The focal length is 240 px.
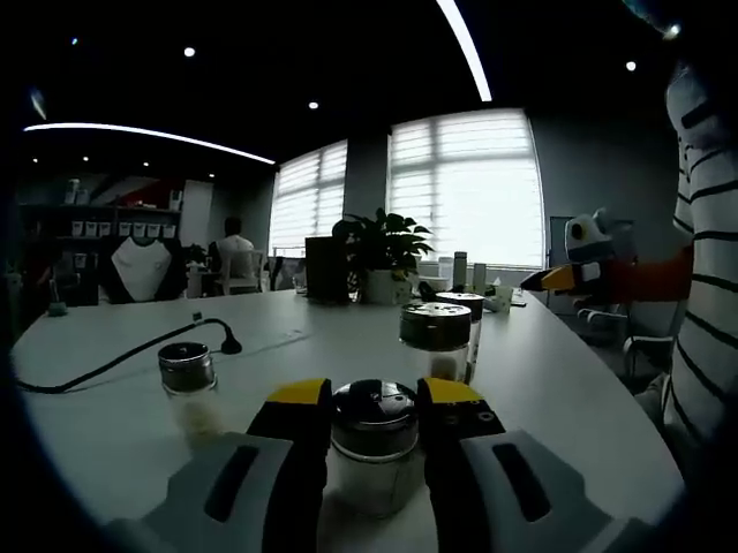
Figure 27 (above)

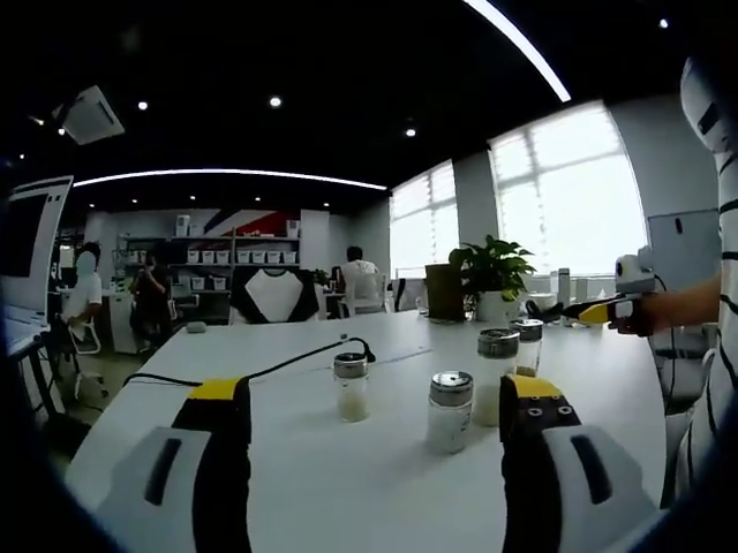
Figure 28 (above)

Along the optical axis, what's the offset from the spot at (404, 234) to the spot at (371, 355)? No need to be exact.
approximately -12 feet

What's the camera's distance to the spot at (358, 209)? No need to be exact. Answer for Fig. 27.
approximately 10 feet

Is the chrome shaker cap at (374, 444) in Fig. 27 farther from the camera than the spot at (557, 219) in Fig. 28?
no

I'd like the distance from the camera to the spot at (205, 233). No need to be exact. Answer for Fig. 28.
approximately 14 feet

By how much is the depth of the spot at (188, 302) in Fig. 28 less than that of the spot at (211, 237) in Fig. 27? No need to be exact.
3 feet

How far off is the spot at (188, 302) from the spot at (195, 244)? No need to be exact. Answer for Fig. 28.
approximately 4 feet

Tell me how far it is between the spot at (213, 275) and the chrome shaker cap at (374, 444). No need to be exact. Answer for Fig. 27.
approximately 9 feet

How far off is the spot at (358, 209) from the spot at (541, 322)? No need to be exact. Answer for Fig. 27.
approximately 9 feet

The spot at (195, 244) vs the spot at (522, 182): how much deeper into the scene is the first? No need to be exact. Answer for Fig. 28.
approximately 6 feet

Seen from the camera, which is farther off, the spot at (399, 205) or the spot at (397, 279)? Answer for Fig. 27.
the spot at (399, 205)

